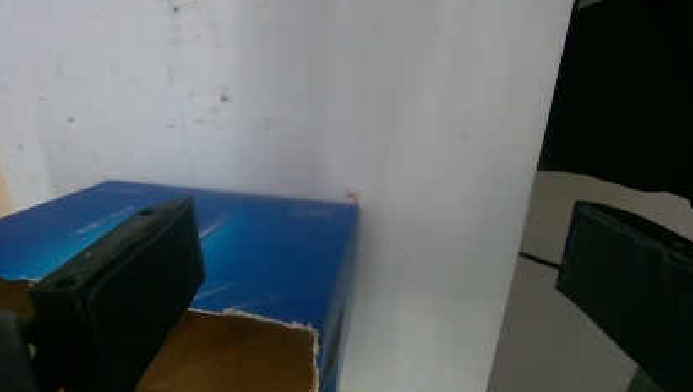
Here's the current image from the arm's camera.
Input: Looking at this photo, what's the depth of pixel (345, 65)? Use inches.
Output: about 11.2 inches
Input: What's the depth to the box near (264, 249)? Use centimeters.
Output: about 23.9 centimeters
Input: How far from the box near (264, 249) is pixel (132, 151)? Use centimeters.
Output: about 18.9 centimeters
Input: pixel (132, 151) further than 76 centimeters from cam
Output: no
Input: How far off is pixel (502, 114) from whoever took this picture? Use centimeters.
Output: about 28.0 centimeters
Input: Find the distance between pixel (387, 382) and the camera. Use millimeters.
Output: about 384 millimeters
